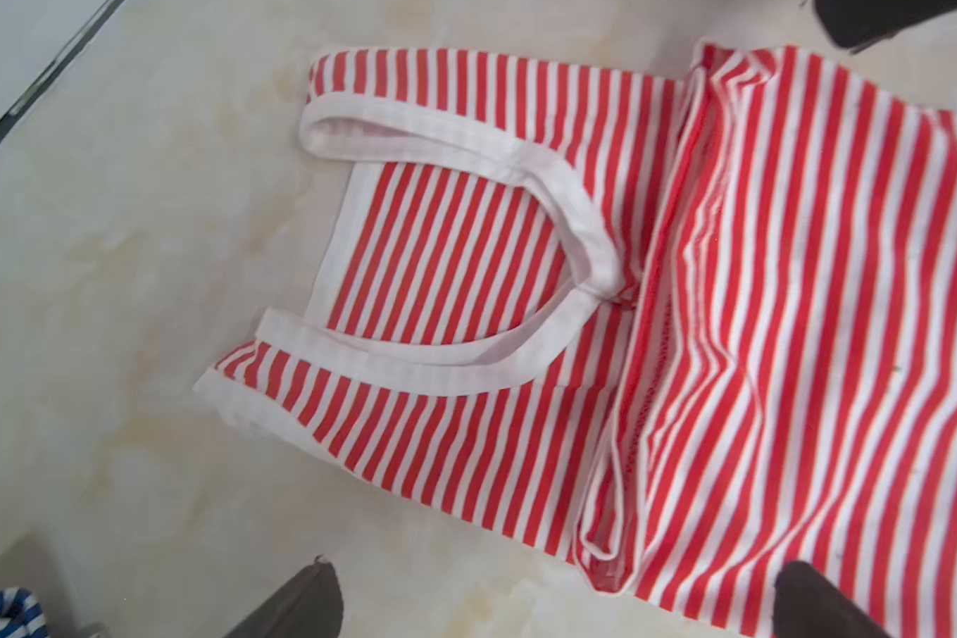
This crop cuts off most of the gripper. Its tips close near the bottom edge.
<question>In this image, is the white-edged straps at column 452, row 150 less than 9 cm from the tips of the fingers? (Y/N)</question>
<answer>N</answer>
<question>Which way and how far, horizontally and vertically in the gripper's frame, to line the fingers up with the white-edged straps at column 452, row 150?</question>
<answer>4.2 cm to the left, 5.9 cm up</answer>
